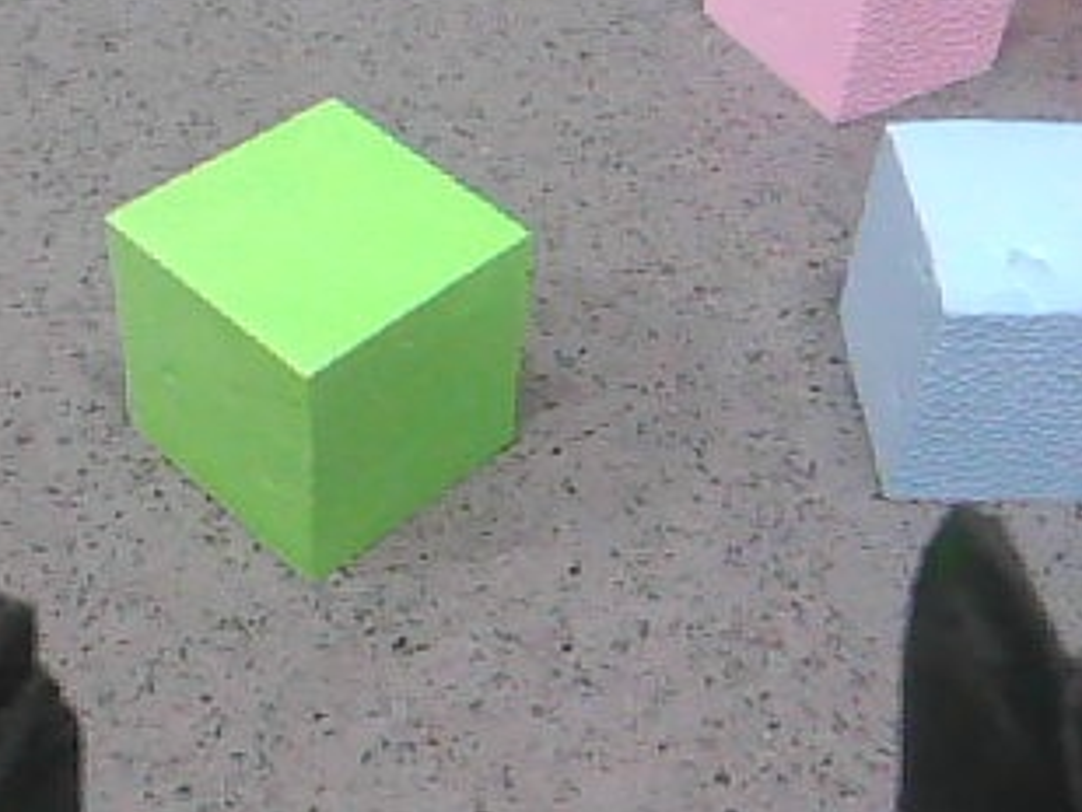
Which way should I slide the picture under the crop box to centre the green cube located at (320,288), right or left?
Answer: right
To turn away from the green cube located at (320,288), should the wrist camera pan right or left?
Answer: right
